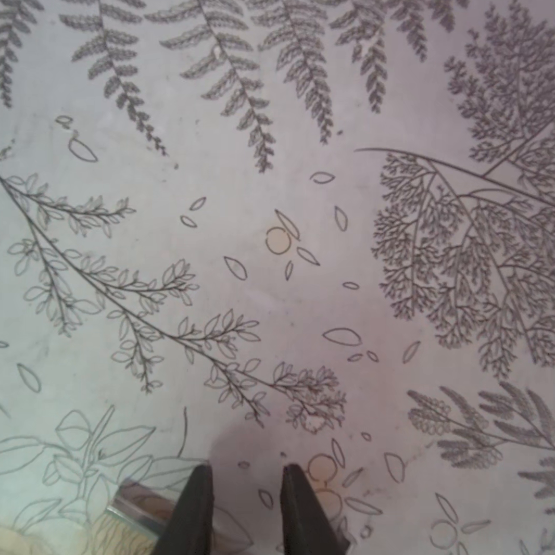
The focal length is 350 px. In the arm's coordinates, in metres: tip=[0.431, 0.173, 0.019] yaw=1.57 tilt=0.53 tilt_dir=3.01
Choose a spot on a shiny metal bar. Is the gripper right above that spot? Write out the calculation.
Shiny metal bar: pixel (140, 506)
Spot straight below the gripper: (242, 479)
Gap right in the image ≈ -0.029 m
Gap up in the image ≈ -0.006 m
Image right, in the arm's axes = (cos(yaw), sin(yaw)) = (cos(1.57), sin(1.57)) = (0.001, 1.000)
Image up, in the arm's axes = (-sin(yaw), cos(yaw)) = (-1.000, 0.001)
Move = gap right · image right + gap up · image up = -0.029 · (0.001, 1.000) + (-0.006) · (-1.000, 0.001) = (0.006, -0.029) m
Goal = tip + move = (0.431, 0.173) + (0.006, -0.029) = (0.437, 0.144) m
Distance to move = √(0.006² + (-0.029)²) = 0.030 m
Lined up (within 0.02 m)? 0.030 ≥ 0.02, so no
